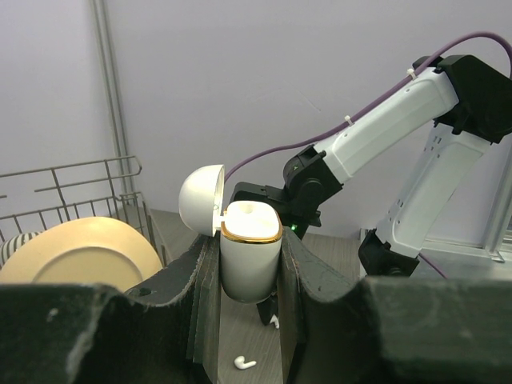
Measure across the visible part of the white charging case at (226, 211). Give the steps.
Physical size: about 5.2 cm
Opposite edges: (200, 168), (273, 289)
Size in the image = sqrt((273 - 200)^2 + (289 - 168)^2) = 141 px
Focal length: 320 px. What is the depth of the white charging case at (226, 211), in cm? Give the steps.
Distance from the camera = focal length * physical size / size in the image = 320 * 5.2 / 141 = 11.8 cm
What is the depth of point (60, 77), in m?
0.74
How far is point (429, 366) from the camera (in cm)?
2.9
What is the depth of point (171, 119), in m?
0.87
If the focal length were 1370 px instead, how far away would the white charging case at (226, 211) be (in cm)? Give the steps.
Distance from the camera = focal length * physical size / size in the image = 1370 * 5.2 / 141 = 50.5 cm
